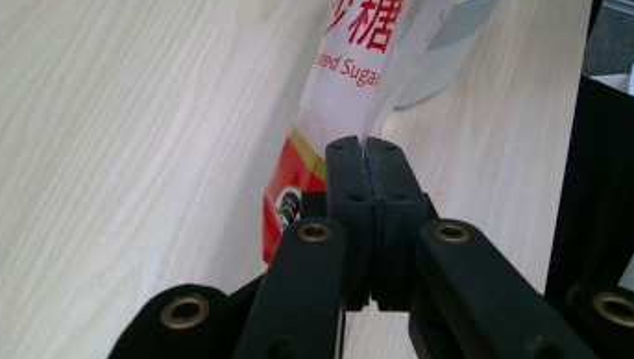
Assess if pixel column 104, row 321 is at a larger distance from the camera than pixel column 365, row 137. yep
At what distance from the camera does pixel column 222, row 163 appear? 10.7 inches
Give me the range from the camera to pixel column 603, row 271. 12.5 inches
Does the camera see pixel column 463, row 315 from a shorter distance than pixel column 394, row 52? yep
